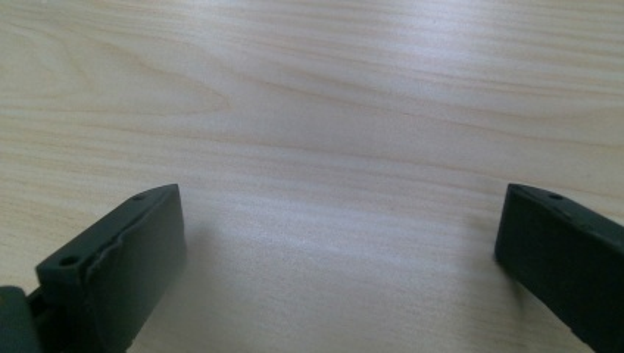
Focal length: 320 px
Prompt: Estimate how far the surface at (283, 168) lies from the surface at (508, 137) in the physical scene. Use cm. Digits only.
Response: 9.1

Prompt: Could you check if the surface at (431, 87) is closer to the camera than 27 centimeters? Answer yes or no.
Response: yes

Prompt: How far is the surface at (493, 190) from where the picture was taken (cm)? Digits only.
Response: 12.0

Prompt: What's the spatial distance between the surface at (549, 150) and the surface at (431, 87) (cm)? Digits only.
Response: 5.2

Prompt: Estimate how far from the lens the surface at (283, 168) is. Use cm. Digits only.
Response: 12.3

Prompt: How far are the surface at (502, 93) and the surface at (55, 189) from each other (cm)? Digits only.
Response: 18.4

